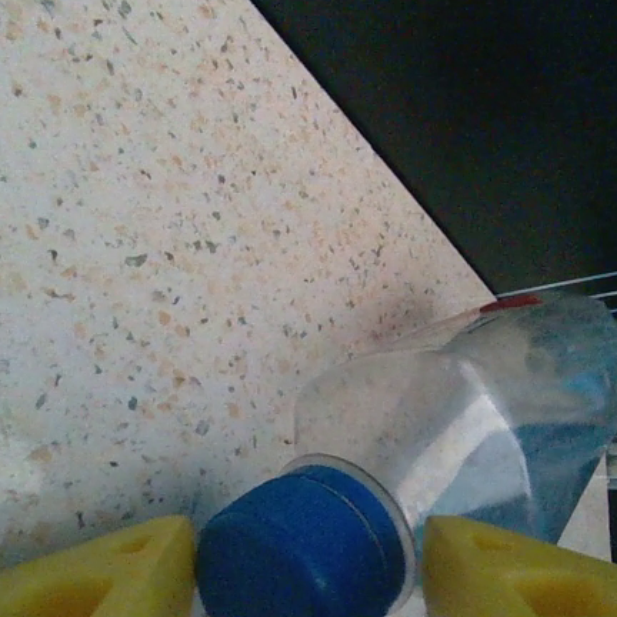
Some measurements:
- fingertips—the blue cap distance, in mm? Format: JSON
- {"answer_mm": 16}
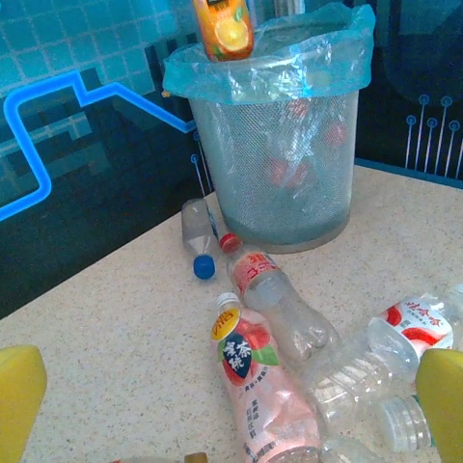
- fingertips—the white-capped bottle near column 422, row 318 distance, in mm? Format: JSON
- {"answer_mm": 334}
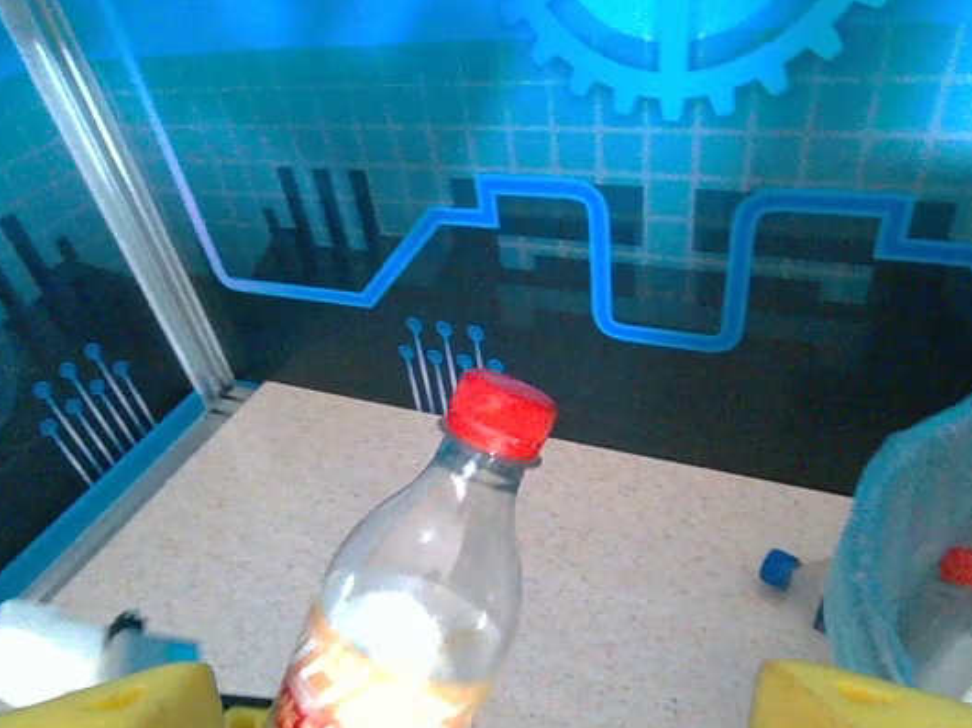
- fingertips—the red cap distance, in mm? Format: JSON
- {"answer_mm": 392}
